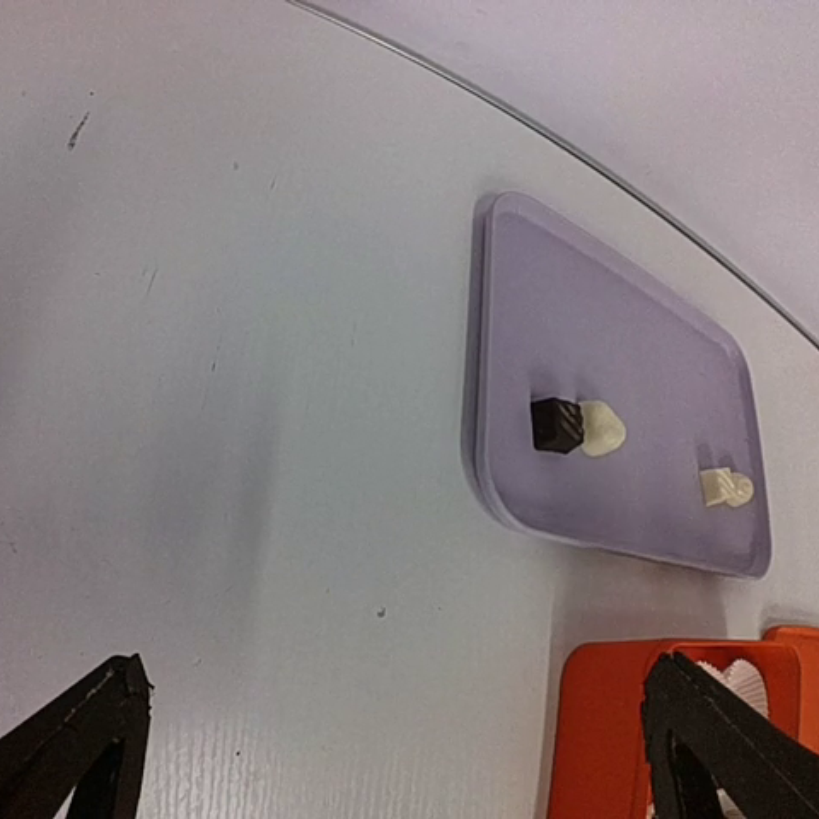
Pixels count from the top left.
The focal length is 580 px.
To protect a centred gripper from the dark cube located at x=555, y=417, on which side should a bumper pad go, left or right?

right

If you push the dark cube located at x=555, y=417 sideways from its left side, as seen from the camera, does it move away from the gripper or toward the gripper?

away from the gripper

